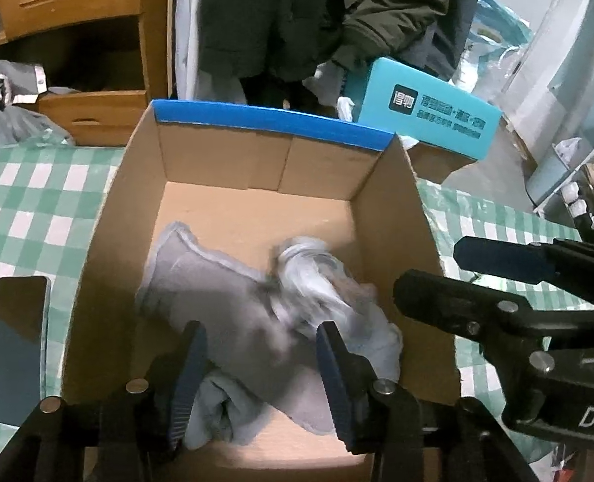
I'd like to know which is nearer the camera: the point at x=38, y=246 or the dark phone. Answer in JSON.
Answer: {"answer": "dark phone"}
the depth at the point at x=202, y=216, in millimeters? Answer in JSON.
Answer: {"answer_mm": 297}
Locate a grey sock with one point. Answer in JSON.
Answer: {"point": [221, 292]}
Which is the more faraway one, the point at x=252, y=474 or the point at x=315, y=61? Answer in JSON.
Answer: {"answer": "point at x=315, y=61"}
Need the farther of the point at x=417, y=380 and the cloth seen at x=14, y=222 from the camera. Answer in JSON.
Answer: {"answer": "cloth seen at x=14, y=222"}
